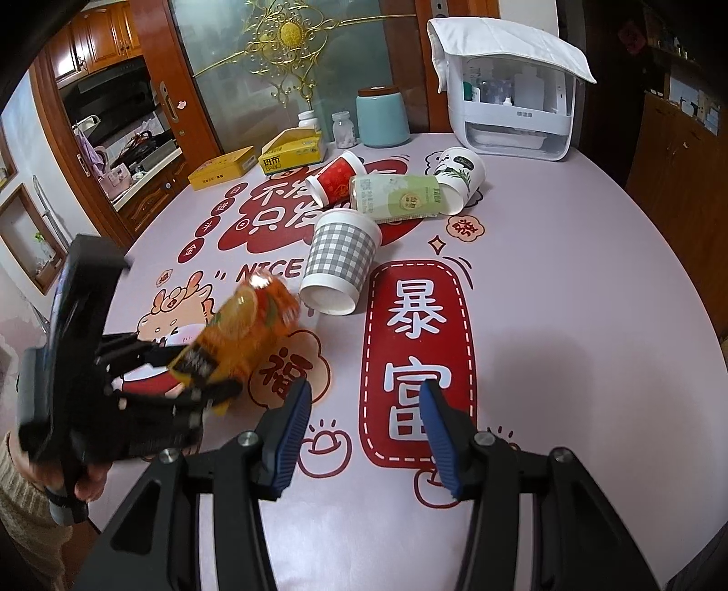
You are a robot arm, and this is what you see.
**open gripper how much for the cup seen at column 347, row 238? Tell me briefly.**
My estimate is 2.3 inches.

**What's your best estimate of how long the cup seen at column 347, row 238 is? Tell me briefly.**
Best guess, 4.1 inches.

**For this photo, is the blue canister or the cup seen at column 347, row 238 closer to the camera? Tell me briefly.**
The cup sits closer.

